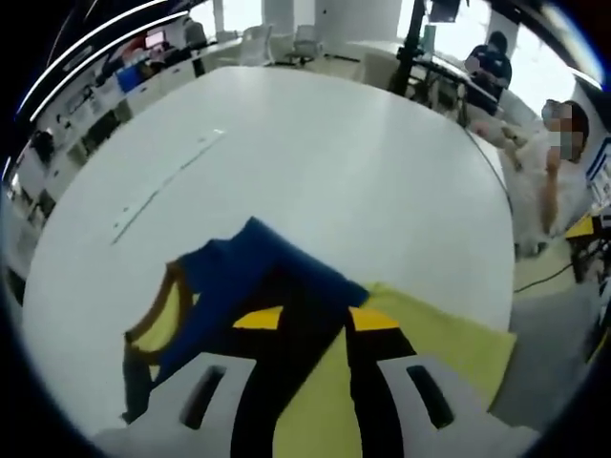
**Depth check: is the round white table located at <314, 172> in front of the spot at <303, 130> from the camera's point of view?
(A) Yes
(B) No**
A

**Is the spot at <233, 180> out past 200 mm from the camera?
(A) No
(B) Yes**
B

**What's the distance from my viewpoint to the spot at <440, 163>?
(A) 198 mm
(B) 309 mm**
B

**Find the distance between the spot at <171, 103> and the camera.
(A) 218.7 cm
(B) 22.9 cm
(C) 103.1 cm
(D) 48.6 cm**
D

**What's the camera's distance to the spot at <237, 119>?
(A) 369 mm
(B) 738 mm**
A

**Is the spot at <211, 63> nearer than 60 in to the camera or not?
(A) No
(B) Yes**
A

